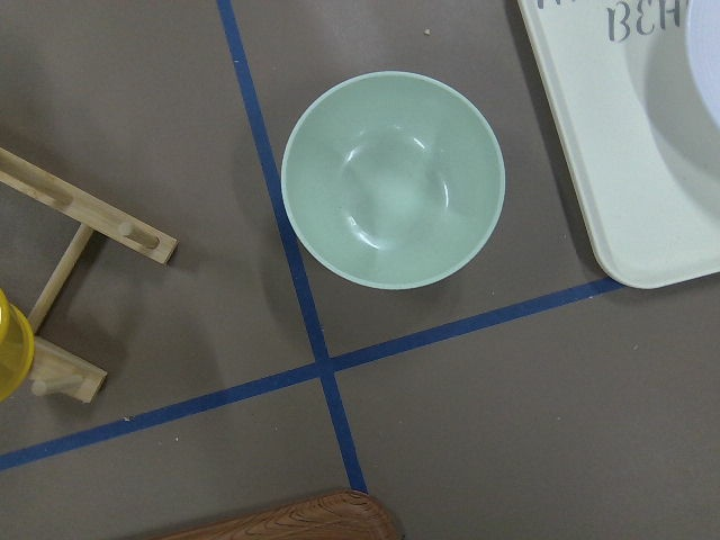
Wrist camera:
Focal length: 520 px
<question>Find a pale-green bowl. Give the pixel, then the depth in inches.</question>
<answer>column 392, row 181, 14.1 inches</answer>
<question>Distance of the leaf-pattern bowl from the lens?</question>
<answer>Not in view.</answer>
